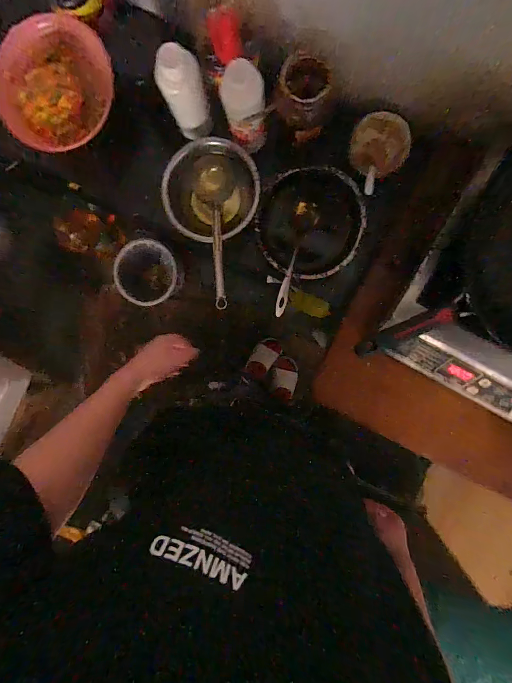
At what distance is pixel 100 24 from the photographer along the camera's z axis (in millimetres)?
689

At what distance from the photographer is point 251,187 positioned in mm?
708

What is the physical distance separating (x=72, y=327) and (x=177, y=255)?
499mm

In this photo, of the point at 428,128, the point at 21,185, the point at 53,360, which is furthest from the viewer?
the point at 53,360

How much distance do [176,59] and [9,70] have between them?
36.9cm

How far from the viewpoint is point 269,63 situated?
62.9cm

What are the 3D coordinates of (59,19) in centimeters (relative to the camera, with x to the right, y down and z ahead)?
(-36.9, -60.2, 64.1)

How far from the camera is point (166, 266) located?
1256 millimetres

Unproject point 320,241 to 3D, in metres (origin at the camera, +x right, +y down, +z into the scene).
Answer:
(0.138, -0.217, 0.751)

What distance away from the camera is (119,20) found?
69.5 cm

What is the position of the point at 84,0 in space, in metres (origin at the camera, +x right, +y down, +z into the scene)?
(-0.327, -0.647, 0.655)

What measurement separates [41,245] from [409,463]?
1.319 m

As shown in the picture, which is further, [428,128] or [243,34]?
[428,128]

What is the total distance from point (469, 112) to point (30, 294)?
1273mm

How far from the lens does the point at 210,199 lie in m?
0.722

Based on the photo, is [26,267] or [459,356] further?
[26,267]

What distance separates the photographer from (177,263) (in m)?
1.252

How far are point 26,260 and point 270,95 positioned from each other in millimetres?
951

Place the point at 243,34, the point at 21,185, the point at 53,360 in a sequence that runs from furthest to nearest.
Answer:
1. the point at 53,360
2. the point at 21,185
3. the point at 243,34

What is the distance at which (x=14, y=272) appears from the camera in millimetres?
1120

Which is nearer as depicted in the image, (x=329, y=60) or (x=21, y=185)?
(x=329, y=60)

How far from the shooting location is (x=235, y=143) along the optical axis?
0.675 m

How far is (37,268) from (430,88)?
118.5 cm
